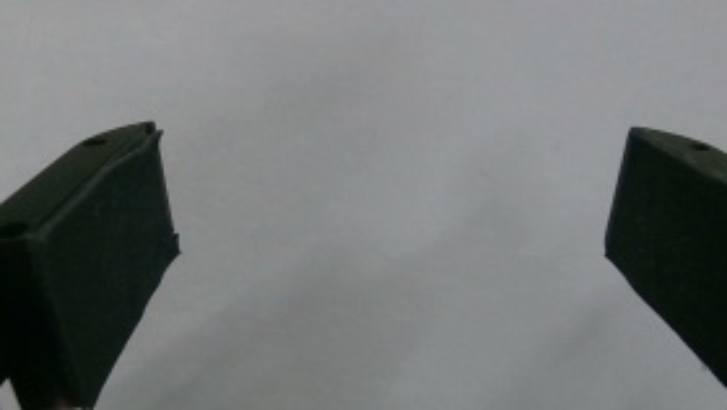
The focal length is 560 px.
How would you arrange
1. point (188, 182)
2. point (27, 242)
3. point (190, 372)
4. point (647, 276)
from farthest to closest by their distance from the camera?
1. point (188, 182)
2. point (190, 372)
3. point (647, 276)
4. point (27, 242)

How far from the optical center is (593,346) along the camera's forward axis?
5.02 inches

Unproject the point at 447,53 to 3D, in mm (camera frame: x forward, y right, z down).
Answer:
(168, 25, -45)

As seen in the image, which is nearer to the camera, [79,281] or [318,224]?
[79,281]

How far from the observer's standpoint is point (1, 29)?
6.37 inches

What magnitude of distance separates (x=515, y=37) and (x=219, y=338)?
122 mm

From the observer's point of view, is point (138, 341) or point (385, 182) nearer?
point (138, 341)

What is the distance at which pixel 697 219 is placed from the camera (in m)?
0.078

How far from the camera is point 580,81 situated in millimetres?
165

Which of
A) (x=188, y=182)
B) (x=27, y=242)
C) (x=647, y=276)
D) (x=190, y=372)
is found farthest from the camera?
(x=188, y=182)

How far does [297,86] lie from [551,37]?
0.080 metres

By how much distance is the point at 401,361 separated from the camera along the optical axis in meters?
0.123

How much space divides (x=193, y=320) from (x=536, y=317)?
0.078 metres

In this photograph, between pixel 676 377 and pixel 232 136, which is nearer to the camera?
pixel 676 377

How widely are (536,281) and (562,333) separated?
0.043 feet

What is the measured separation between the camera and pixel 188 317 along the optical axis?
12.5 centimetres

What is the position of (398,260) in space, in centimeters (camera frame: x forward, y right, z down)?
(13.5, 0.8, 1.3)

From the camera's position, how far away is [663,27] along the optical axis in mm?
177

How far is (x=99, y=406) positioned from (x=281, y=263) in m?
0.048

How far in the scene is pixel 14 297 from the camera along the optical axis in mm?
66

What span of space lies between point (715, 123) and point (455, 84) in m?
0.074

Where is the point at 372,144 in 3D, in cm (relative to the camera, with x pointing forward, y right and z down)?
(15.1, 0.2, -1.6)

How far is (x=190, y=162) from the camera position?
0.144 metres
